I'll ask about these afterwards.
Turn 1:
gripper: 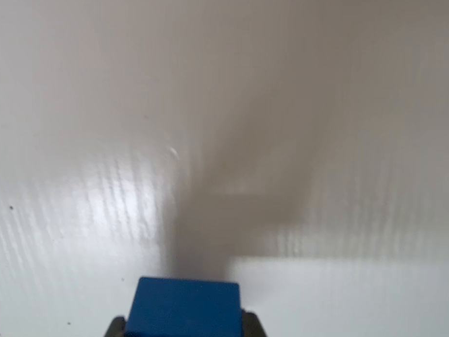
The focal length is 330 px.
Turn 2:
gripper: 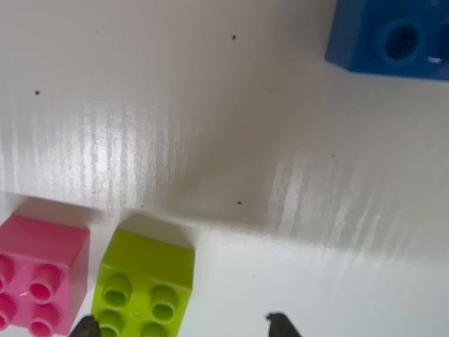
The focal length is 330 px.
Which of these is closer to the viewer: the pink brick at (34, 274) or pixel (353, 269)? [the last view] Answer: The pink brick at (34, 274).
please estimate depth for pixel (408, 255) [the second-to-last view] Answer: 4.8 inches.
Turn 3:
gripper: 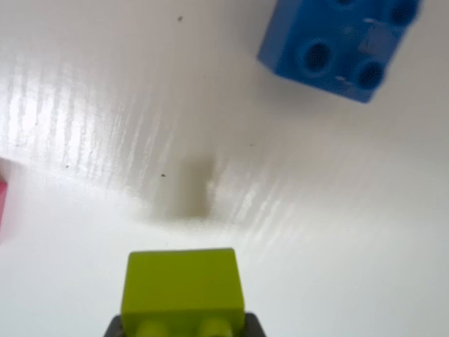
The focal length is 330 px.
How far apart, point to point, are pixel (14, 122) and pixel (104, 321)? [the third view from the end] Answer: 3.3 inches.
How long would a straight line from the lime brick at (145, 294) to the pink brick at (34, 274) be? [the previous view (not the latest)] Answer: 1.6 inches.
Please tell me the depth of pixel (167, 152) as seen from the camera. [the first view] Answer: 4.2 inches.
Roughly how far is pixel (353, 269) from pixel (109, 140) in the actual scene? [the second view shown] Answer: 4.0 inches.
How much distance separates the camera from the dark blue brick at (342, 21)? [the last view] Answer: 3.7 inches.
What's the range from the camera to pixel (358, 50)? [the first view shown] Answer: 3.8 inches.
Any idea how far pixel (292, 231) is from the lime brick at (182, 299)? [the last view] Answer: 2.9 inches.
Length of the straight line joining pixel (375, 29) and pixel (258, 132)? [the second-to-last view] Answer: 1.7 inches.
